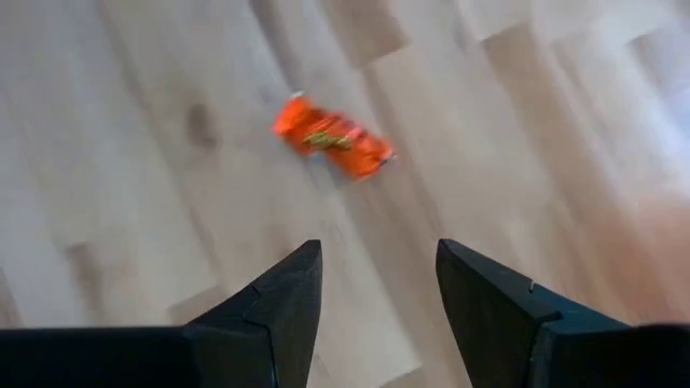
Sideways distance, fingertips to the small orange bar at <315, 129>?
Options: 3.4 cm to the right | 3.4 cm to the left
3.4 cm to the left
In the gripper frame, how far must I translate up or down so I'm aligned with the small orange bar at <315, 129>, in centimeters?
1.7 cm up.
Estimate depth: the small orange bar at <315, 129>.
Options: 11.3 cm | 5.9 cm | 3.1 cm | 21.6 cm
21.6 cm
